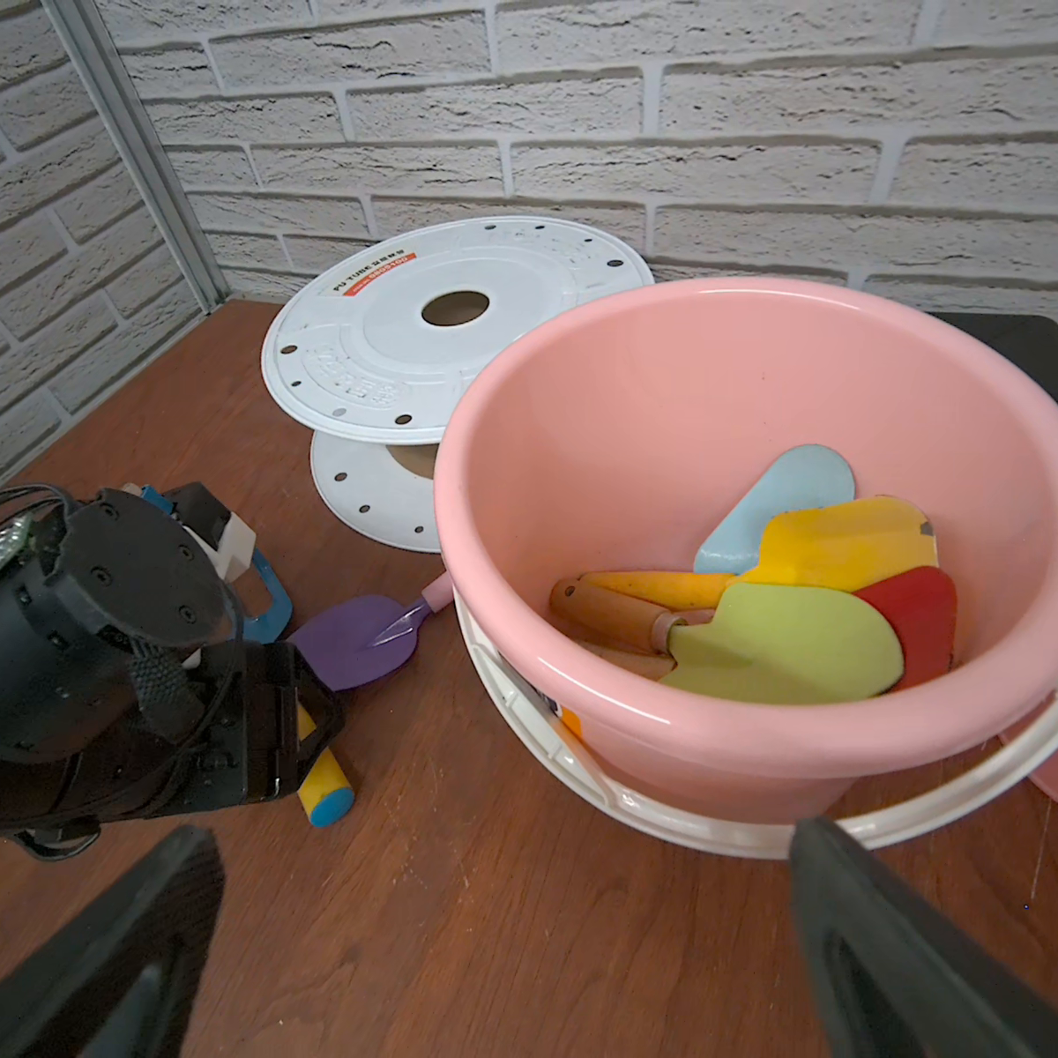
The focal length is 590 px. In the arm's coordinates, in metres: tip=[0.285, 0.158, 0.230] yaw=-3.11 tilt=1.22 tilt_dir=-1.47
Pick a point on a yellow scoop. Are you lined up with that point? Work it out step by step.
Yellow scoop: pixel (849, 545)
Where the gripper would land if it went straight down: (596, 1021)
Gap right in the image ≈ 0.125 m
Gap up in the image ≈ 0.135 m
Image right, in the arm's axes = (cos(yaw), sin(yaw)) = (cos(-3.11), sin(-3.11)) = (-1.000, -0.032)
Image up, in the arm's axes = (-sin(yaw), cos(yaw)) = (0.032, -1.000)
Move = gap right · image right + gap up · image up = 0.125 · (-1.000, -0.032) + 0.135 · (0.032, -1.000) = (-0.121, -0.139) m
Target = tip + move = (0.285, 0.158) + (-0.121, -0.139) = (0.164, 0.019) m
Distance to move = √((-0.121)² + (-0.139)²) = 0.184 m
Lined up (within 0.02 m)? 0.184 ≥ 0.02, so no
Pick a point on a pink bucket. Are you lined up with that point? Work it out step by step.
Pink bucket: pixel (637, 409)
Where the gripper would land if it went straight down: (596, 1021)
Gap right in the image ≈ 0.050 m
Gap up in the image ≈ 0.226 m
Image right, in the arm's axes = (cos(yaw), sin(yaw)) = (cos(-3.11), sin(-3.11)) = (-1.000, -0.032)
Image up, in the arm's axes = (-sin(yaw), cos(yaw)) = (0.032, -1.000)
Move = gap right · image right + gap up · image up = 0.050 · (-1.000, -0.032) + 0.226 · (0.032, -1.000) = (-0.043, -0.228) m
Target = tip + move = (0.285, 0.158) + (-0.043, -0.228) = (0.242, -0.070) m
Distance to move = √((-0.043)² + (-0.228)²) = 0.232 m
Lined up (within 0.02 m)? 0.232 ≥ 0.02, so no
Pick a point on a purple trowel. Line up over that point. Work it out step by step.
Purple trowel: pixel (355, 641)
Where the gripper would land if it went straight down: (596, 1021)
Gap right in the image ≈ -0.139 m
Gap up in the image ≈ 0.182 m
Image right, in the arm's axes = (cos(yaw), sin(yaw)) = (cos(-3.11), sin(-3.11)) = (-1.000, -0.032)
Image up, in the arm's axes = (-sin(yaw), cos(yaw)) = (0.032, -1.000)
Move = gap right · image right + gap up · image up = -0.139 · (-1.000, -0.032) + 0.182 · (0.032, -1.000) = (0.145, -0.178) m
Target = tip + move = (0.285, 0.158) + (0.145, -0.178) = (0.430, -0.020) m
Distance to move = √(0.145² + (-0.178)²) = 0.230 m
Lined up before moving (within 0.02 m)? 0.230 ≥ 0.02, so no
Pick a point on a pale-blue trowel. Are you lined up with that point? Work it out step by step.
Pale-blue trowel: pixel (808, 479)
Where the gripper would land if it went straight down: (596, 1021)
Gap right in the image ≈ 0.130 m
Gap up in the image ≈ 0.191 m
Image right, in the arm's axes = (cos(yaw), sin(yaw)) = (cos(-3.11), sin(-3.11)) = (-1.000, -0.032)
Image up, in the arm's axes = (-sin(yaw), cos(yaw)) = (0.032, -1.000)
Move = gap right · image right + gap up · image up = 0.130 · (-1.000, -0.032) + 0.191 · (0.032, -1.000) = (-0.124, -0.195) m
Target = tip + move = (0.285, 0.158) + (-0.124, -0.195) = (0.161, -0.037) m
Distance to move = √((-0.124)² + (-0.195)²) = 0.231 m
Lined up (within 0.02 m)? 0.231 ≥ 0.02, so no
